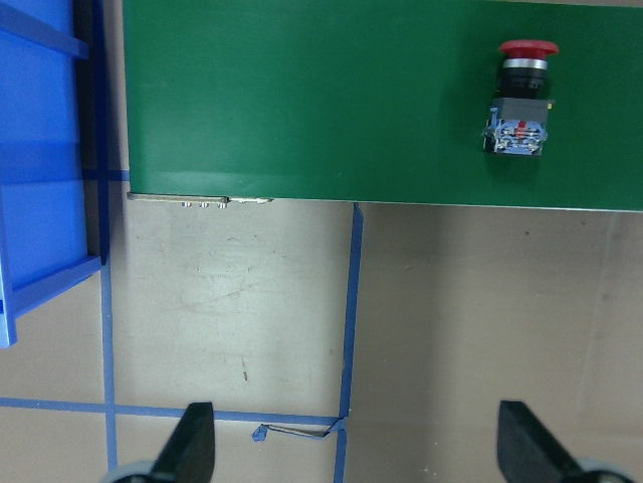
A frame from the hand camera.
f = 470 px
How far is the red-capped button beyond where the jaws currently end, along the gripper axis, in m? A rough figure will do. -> approximately 0.19 m
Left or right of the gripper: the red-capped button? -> right
